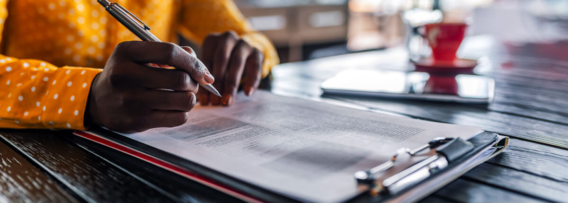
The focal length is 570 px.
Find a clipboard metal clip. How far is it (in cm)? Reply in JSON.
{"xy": [417, 169], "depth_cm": 48.4}
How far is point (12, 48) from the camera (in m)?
0.96
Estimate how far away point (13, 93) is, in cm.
69.7
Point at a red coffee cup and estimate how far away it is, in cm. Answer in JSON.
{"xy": [445, 39], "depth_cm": 104.2}
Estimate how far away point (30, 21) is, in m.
0.95
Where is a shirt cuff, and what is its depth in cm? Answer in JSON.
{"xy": [67, 98], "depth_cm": 65.6}
